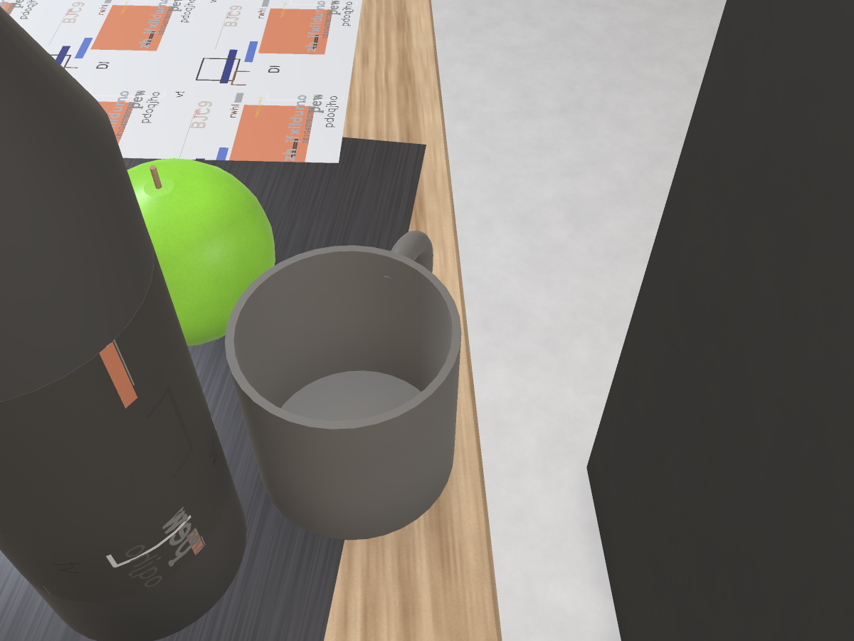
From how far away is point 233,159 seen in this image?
0.47 meters

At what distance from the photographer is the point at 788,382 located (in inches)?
24.47

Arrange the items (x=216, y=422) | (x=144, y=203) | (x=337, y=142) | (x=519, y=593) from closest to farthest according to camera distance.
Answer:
(x=144, y=203), (x=216, y=422), (x=337, y=142), (x=519, y=593)

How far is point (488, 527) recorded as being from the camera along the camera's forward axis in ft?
1.09

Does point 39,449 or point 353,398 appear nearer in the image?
point 39,449

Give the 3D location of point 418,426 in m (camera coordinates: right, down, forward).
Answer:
(-0.003, 0.035, 0.283)

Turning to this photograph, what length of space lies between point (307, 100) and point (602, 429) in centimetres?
80.3

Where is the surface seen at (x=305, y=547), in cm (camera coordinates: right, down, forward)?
(-4.7, 8.7, 32.6)

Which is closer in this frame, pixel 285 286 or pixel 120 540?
pixel 120 540

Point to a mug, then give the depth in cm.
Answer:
(346,367), 37.2 cm

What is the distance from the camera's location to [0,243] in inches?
6.41

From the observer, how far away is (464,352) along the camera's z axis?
1.270ft

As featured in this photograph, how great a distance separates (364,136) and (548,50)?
5.420 ft

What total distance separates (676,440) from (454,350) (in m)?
0.65

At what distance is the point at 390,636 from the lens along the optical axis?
305 mm

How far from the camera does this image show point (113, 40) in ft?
1.79

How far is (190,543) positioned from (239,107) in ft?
0.99

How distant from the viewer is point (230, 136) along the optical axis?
0.48 m
